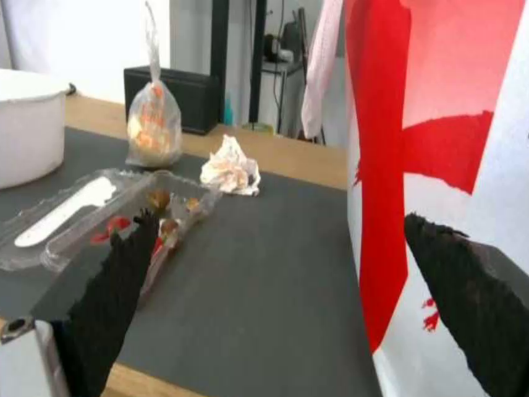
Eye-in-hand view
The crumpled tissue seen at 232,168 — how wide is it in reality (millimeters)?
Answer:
86 mm
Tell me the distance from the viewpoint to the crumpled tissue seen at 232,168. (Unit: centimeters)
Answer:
48.4 cm
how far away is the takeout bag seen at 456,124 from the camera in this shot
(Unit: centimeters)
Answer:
16.2 cm
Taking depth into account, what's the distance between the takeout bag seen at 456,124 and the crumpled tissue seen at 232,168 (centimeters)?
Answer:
35.7 cm
